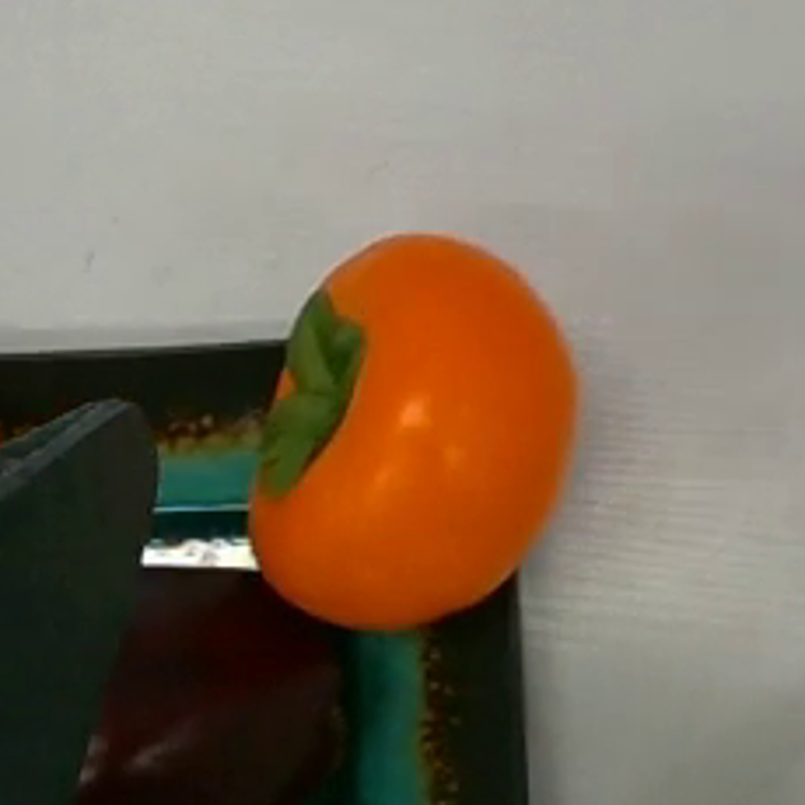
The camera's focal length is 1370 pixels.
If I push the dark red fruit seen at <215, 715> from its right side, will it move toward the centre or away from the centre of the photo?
away from the centre
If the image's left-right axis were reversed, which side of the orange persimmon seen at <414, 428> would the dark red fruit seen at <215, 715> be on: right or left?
right
